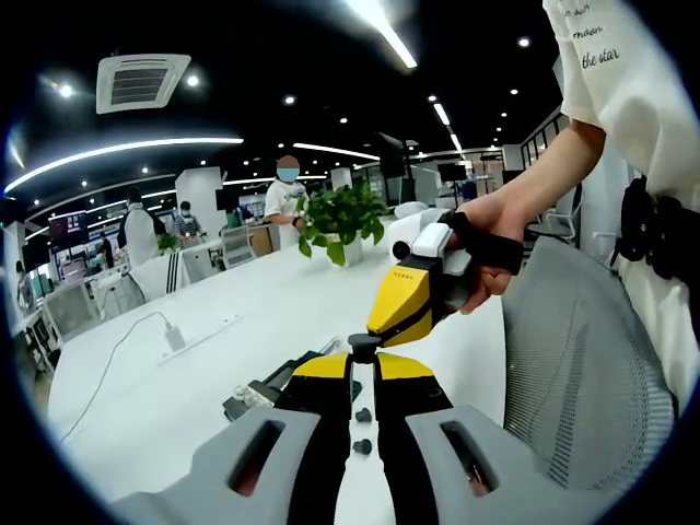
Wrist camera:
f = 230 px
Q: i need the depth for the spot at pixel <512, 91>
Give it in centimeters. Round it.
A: Roughly 270 cm.
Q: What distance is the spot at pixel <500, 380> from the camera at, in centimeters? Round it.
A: Looks like 23 cm.
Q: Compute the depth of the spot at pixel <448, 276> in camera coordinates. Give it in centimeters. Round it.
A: Its depth is about 15 cm.
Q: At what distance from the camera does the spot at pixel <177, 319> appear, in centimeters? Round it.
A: 53 cm from the camera.
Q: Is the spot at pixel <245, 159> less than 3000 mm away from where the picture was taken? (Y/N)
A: N
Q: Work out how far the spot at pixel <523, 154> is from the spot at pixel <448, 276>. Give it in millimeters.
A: About 6294 mm.
